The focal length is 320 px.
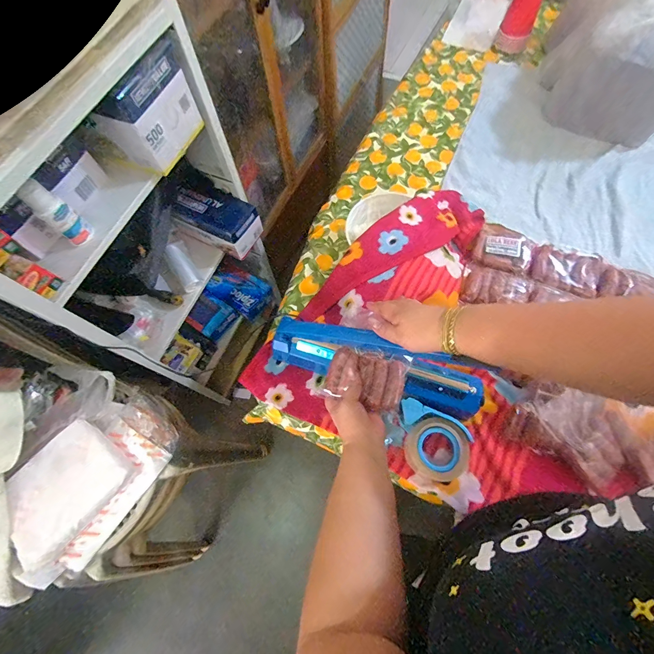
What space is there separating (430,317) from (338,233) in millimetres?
427

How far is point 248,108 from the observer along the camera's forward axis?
927 millimetres

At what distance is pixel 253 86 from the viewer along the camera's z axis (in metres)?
0.882

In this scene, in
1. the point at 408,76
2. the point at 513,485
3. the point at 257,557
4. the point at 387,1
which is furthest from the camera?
the point at 387,1

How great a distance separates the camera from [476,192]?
2.698 feet

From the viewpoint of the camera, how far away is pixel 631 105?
31.05 inches

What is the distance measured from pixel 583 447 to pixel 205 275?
89.7cm

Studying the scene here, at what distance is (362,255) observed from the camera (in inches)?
25.89

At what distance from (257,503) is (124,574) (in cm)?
53.0

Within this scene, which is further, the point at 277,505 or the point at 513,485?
the point at 277,505

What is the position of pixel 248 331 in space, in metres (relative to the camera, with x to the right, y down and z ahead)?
(-0.275, 0.015, 1.135)

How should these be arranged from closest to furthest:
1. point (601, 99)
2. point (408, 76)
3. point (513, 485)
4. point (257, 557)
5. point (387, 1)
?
point (513, 485)
point (601, 99)
point (408, 76)
point (257, 557)
point (387, 1)

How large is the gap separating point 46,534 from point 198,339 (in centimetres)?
56.9

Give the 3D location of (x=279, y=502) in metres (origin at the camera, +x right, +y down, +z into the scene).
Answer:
(-0.180, 0.662, 1.222)

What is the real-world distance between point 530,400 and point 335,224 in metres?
0.555

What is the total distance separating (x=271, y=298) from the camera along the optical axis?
114.4 cm

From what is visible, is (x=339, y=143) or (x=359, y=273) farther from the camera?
(x=339, y=143)

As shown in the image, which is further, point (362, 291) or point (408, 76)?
point (408, 76)

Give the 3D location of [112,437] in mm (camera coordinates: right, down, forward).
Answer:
(-456, 235, 688)

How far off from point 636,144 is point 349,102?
1007mm

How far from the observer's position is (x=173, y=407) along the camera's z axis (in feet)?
2.949

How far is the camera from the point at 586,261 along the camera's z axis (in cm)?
70.3

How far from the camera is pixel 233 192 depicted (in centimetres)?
83.1
